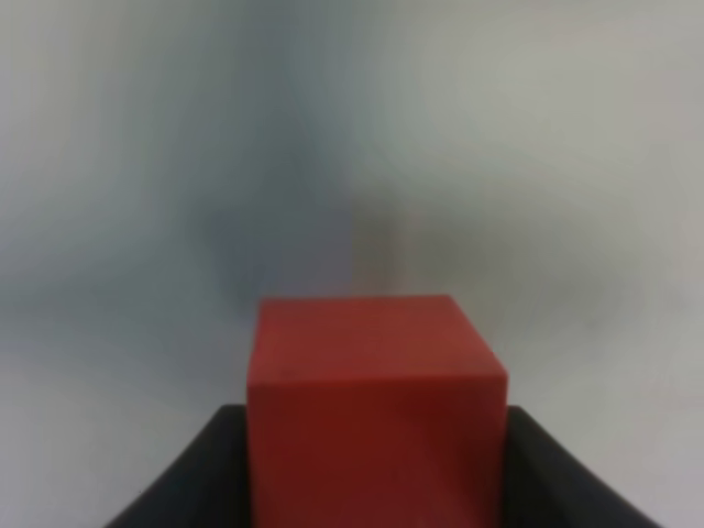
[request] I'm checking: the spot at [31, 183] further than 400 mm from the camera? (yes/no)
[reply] No.
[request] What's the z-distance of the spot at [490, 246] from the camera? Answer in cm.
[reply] ~17.6 cm.
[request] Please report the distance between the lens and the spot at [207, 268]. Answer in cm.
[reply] ~17.4 cm.
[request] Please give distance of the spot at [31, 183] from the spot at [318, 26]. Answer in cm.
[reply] ~8.0 cm.
